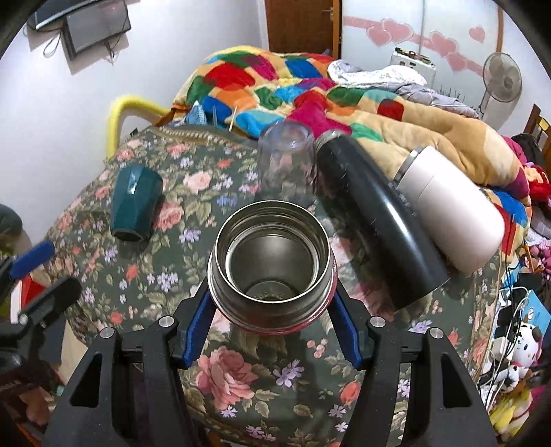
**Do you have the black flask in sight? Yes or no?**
yes

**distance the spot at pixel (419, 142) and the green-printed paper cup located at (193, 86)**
I can't spot any green-printed paper cup.

